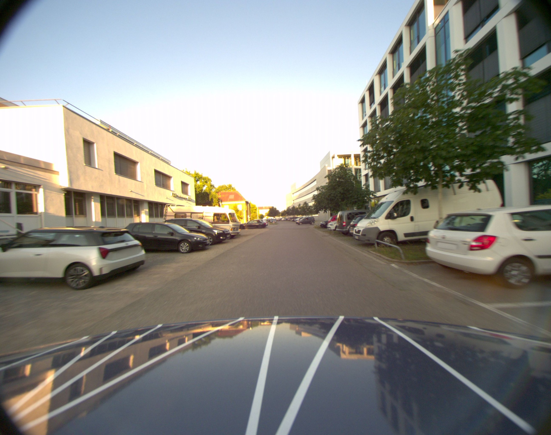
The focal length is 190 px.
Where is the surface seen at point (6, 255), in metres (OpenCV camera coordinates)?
(-6.47, 0.85, 4.63)

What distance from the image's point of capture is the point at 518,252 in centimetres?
348

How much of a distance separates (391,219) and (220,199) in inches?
1682

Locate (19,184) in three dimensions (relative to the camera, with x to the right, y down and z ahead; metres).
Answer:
(-12.43, -1.70, 9.37)

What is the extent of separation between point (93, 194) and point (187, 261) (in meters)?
10.6

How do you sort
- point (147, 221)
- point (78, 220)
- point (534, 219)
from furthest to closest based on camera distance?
point (147, 221)
point (78, 220)
point (534, 219)

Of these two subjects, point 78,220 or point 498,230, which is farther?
point 78,220

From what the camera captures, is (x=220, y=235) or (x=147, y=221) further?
(x=147, y=221)

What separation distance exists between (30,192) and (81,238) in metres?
11.3

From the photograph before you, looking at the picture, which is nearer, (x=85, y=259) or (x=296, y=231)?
(x=85, y=259)

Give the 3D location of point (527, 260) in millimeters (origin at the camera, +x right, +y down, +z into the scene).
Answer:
(4471, 732, 3449)

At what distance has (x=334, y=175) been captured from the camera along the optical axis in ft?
52.0

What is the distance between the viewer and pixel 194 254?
951 centimetres

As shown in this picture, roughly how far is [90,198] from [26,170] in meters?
3.72

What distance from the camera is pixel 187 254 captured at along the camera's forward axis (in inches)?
360

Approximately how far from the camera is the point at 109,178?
14.3 meters

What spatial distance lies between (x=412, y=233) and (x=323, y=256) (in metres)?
3.72

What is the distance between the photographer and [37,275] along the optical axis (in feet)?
14.8

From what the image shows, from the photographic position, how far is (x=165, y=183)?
22936mm

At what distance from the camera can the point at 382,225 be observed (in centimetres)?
804

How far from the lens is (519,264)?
3.44 meters

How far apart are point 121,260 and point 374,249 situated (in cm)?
832

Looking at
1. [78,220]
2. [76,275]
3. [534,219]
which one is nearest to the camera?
[534,219]
